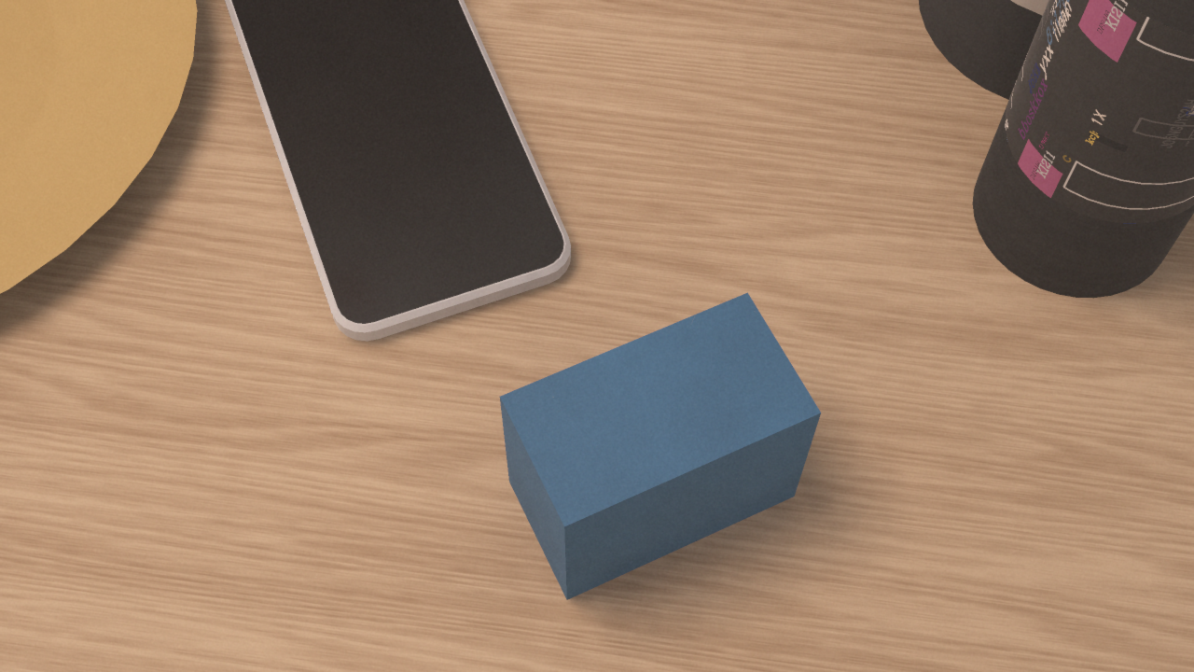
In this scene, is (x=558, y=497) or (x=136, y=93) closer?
(x=558, y=497)

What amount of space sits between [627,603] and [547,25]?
198 mm

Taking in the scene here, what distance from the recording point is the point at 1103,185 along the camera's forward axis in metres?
0.388

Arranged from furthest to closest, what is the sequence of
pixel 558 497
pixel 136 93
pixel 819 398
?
pixel 136 93 → pixel 819 398 → pixel 558 497

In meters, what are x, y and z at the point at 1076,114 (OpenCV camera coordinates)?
(0.122, -0.056, 0.375)

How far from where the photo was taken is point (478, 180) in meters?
0.444

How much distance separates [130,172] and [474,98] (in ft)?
0.346

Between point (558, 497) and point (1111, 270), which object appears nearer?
point (558, 497)

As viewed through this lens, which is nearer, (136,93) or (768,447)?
(768,447)

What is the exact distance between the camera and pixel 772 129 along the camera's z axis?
46.4 centimetres

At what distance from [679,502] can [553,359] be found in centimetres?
7.5

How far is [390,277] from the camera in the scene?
427mm

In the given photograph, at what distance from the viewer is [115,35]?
0.466 meters

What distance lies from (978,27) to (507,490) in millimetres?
204

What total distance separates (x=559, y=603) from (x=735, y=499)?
0.054 m

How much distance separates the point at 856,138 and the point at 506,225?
115 millimetres

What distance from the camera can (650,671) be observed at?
1.247 ft

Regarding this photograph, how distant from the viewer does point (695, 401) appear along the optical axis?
1.178 ft

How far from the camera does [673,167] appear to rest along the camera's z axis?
45.6 cm

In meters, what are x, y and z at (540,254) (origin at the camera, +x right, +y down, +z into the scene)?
(-0.016, -0.024, 0.431)

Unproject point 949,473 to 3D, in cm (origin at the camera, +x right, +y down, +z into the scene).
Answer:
(9.7, 3.8, 40.7)

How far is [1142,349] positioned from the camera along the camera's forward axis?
427 mm

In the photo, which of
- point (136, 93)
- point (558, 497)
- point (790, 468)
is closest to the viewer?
point (558, 497)
